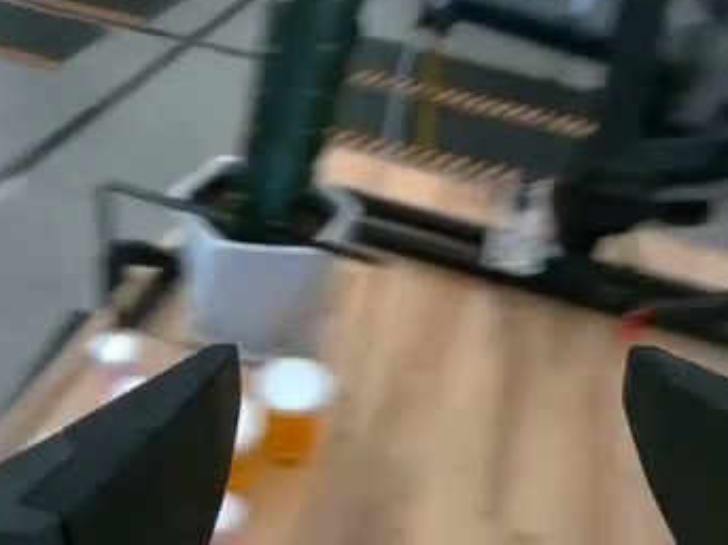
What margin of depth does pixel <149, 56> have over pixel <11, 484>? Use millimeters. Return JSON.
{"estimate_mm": 2773}
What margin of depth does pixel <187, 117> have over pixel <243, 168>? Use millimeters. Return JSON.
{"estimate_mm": 1852}
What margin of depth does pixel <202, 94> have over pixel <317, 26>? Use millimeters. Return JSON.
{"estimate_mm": 2086}
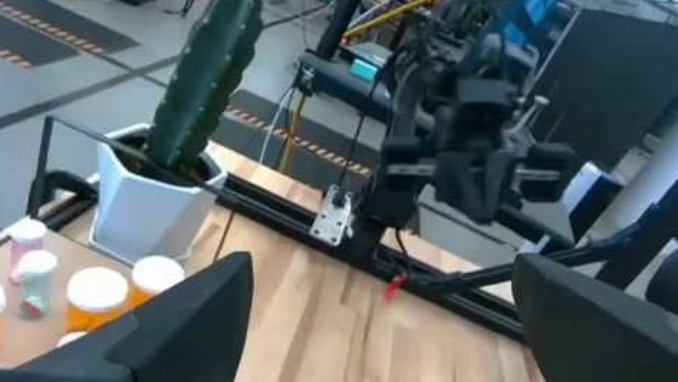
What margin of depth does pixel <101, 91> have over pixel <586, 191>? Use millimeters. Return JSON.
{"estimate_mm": 624}
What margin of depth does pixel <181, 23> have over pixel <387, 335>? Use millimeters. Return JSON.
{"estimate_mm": 3398}
